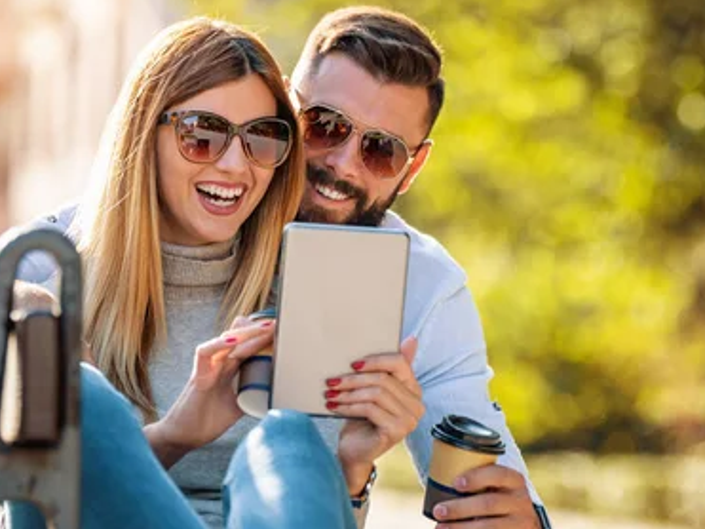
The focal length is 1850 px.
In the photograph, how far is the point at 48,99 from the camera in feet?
110

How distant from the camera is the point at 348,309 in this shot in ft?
10.3

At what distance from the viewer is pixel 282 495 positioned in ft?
9.30

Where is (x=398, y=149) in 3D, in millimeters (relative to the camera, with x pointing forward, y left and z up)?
(4599, -113, 286)

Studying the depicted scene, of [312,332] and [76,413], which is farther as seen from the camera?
[312,332]

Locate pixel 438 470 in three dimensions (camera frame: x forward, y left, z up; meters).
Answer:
(3.31, -0.15, -0.37)

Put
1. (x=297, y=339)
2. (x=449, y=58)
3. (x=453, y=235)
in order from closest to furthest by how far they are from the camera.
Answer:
(x=297, y=339) < (x=449, y=58) < (x=453, y=235)

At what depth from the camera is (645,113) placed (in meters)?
17.1

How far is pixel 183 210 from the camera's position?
156 inches

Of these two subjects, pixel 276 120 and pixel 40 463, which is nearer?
pixel 40 463

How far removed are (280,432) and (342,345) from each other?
0.23 meters

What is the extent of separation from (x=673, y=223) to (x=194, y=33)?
16.4 metres

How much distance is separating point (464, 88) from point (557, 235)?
5280 mm

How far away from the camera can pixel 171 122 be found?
393 centimetres

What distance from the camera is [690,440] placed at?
81.6ft

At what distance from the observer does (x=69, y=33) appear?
32195 mm

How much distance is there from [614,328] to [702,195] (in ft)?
22.1

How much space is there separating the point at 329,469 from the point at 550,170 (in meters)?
20.4

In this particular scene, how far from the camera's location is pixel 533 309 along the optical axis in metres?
26.7

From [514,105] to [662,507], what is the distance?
5.42 meters

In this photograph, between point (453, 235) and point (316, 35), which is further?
point (453, 235)

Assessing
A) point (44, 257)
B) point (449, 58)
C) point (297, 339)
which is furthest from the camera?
point (449, 58)

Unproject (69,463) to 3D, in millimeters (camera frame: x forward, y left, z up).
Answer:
(2500, 379, -266)
